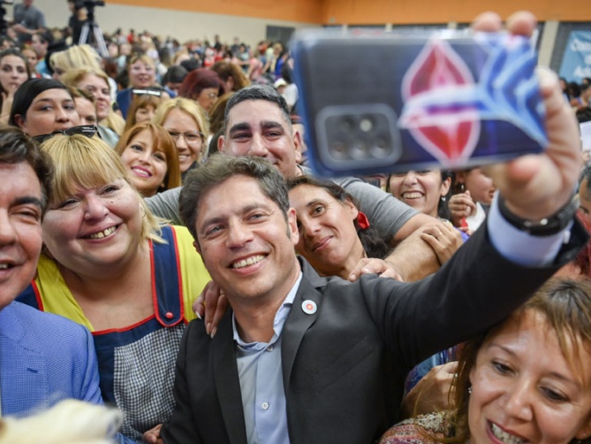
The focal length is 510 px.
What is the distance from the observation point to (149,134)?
3103mm

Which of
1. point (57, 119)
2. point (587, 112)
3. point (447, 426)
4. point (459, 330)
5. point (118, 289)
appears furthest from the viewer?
point (587, 112)

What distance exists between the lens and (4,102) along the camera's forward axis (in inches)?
191

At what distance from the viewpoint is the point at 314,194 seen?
2.16 meters

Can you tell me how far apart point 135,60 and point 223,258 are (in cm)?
521

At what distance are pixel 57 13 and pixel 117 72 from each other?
11.8m

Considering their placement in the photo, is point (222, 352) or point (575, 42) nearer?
point (222, 352)

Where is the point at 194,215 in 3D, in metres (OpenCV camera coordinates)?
(-0.32, -0.02, 1.66)

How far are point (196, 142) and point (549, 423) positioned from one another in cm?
296

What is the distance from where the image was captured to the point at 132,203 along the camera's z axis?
1.87 meters

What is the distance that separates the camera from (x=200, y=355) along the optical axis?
1579 mm

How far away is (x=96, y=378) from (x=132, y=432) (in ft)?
0.89

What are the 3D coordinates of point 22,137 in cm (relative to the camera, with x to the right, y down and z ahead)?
(-69, -21, 132)

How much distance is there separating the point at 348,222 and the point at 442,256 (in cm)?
43

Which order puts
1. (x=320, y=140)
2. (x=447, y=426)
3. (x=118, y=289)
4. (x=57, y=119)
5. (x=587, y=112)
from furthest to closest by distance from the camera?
(x=587, y=112), (x=57, y=119), (x=118, y=289), (x=447, y=426), (x=320, y=140)

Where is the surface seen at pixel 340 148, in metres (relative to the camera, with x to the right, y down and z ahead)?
(0.06, -0.10, 0.67)

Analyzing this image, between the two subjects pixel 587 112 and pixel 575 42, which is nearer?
pixel 587 112

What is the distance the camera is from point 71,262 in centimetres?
179

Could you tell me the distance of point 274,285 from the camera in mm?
1488

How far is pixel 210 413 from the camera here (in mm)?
1487

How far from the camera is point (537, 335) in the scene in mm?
1154

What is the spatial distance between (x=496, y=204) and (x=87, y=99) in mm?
3659

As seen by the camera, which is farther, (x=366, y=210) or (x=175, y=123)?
(x=175, y=123)
